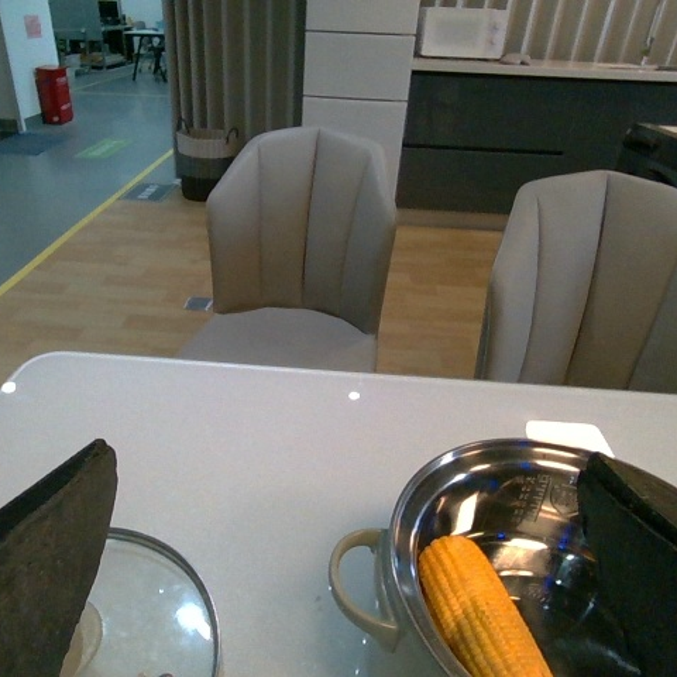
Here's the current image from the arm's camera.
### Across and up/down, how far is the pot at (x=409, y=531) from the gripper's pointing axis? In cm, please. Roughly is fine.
right 7 cm, then down 22 cm

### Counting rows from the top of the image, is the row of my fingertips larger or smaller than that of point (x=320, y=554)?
smaller

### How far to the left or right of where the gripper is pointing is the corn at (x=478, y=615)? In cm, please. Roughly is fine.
right 10 cm

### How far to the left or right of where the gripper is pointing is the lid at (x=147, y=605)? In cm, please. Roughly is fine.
left 13 cm

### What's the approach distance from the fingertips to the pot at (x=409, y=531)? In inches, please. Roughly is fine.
7 in

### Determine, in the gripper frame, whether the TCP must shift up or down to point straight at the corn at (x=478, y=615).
down

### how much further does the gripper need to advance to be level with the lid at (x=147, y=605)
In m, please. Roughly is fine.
0.21 m

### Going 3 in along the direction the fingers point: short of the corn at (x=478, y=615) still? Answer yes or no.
yes

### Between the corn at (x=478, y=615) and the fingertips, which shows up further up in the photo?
the fingertips

